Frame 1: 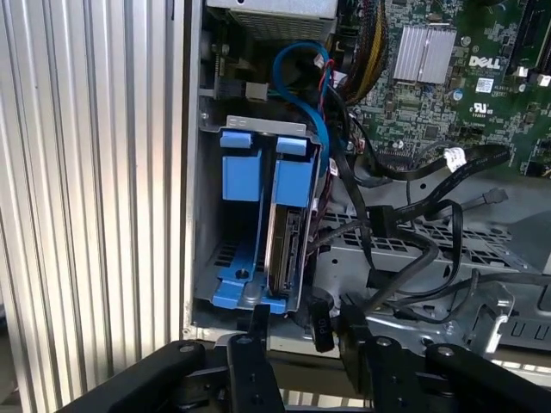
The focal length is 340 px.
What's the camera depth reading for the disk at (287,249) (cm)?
21.5 cm
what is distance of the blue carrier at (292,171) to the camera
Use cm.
19.3 cm
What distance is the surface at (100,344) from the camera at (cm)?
44.4 cm
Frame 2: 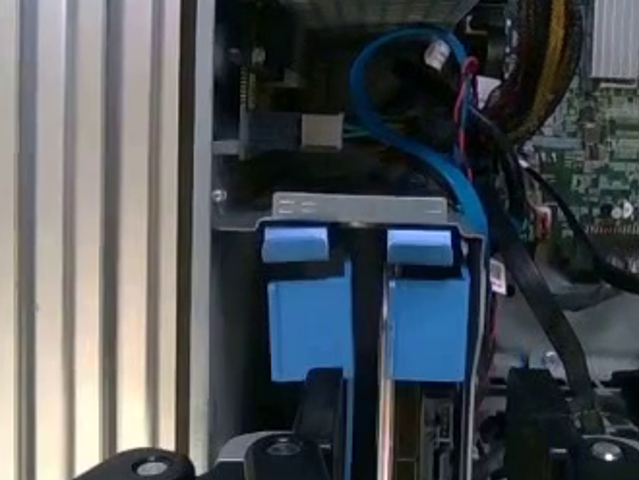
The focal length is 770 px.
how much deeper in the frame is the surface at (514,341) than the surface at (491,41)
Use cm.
4.9 cm
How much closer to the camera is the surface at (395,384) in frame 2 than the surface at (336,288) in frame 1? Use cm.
7.4 cm
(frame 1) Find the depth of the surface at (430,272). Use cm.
26.8 cm
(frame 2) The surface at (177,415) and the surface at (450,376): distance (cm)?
17.6 cm
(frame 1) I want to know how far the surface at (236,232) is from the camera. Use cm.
33.0 cm
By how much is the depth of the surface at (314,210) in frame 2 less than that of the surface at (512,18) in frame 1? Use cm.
8.3 cm
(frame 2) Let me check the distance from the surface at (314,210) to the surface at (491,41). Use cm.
14.5 cm
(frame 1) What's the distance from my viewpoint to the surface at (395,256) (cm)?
26.7 cm
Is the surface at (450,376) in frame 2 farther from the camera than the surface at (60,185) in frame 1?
no
